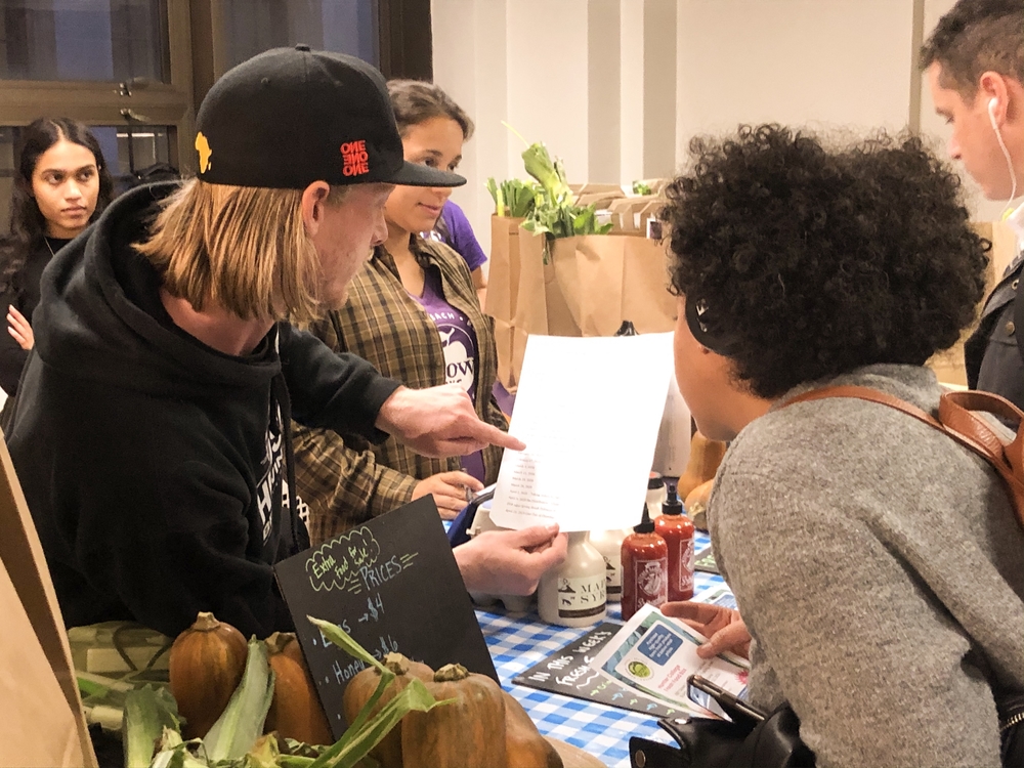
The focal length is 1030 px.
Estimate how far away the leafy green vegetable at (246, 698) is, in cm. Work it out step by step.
Edges: (264, 642), (209, 760)
Actual size: about 11.4 cm
Apparent size = sqrt((264 - 209)^2 + (760 - 642)^2) = 130 px
Distance from the camera = focal length * actual size / apparent size = 1030 * 11.4 / 130 = 90.3 cm
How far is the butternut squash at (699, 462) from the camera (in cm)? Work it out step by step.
Edges: (711, 439), (685, 501)
Actual size: about 12.2 cm
Apparent size = sqrt((711 - 685)^2 + (501 - 439)^2) = 67 px
Distance from the camera = focal length * actual size / apparent size = 1030 * 12.2 / 67 = 187.6 cm
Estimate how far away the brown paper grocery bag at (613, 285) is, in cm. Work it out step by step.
Edges: (556, 280), (668, 280)
Actual size: about 25.8 cm
Apparent size = 668 - 556 = 112 px
Distance from the camera = focal length * actual size / apparent size = 1030 * 25.8 / 112 = 237.3 cm
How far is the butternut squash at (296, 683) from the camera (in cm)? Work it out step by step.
Edges: (293, 633), (292, 738)
Actual size: about 9.9 cm
Apparent size = sqrt((293 - 292)^2 + (738 - 633)^2) = 105 px
Distance from the camera = focal length * actual size / apparent size = 1030 * 9.9 / 105 = 97.1 cm
